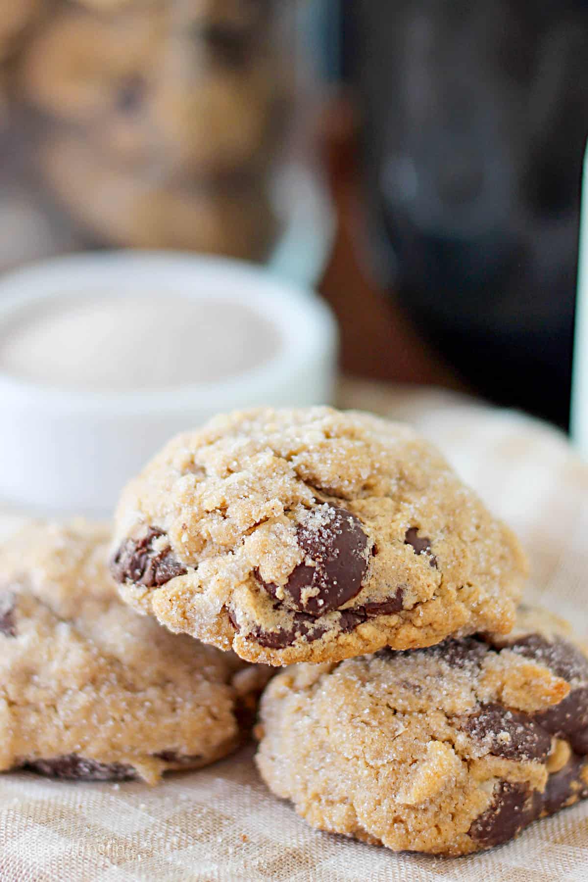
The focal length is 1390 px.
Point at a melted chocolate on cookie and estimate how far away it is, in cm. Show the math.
Pixel: (145, 562)
Endpoints: (111, 560), (183, 564)
Span in the image = sqrt((183 - 111)^2 + (564 - 560)^2) = 72 px
Physical span: about 1.1 cm
Distance = focal length * physical span / span in the image = 1390 * 1.1 / 72 = 21.2 cm
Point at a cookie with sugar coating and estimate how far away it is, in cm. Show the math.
Pixel: (313, 538)
Endpoints: (115, 520), (525, 559)
Span in the image = sqrt((525 - 115)^2 + (559 - 520)^2) = 412 px
Physical span: about 6.3 cm
Distance = focal length * physical span / span in the image = 1390 * 6.3 / 412 = 21.3 cm
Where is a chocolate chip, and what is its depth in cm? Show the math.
Pixel: (328, 562)
Endpoints: (306, 612), (348, 511)
Span in the image = sqrt((348 - 306)^2 + (612 - 511)^2) = 109 px
Physical span: about 1.6 cm
Distance = focal length * physical span / span in the image = 1390 * 1.6 / 109 = 20.4 cm
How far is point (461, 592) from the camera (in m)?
0.212
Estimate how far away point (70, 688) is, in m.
0.226
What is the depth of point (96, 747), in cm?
22.4
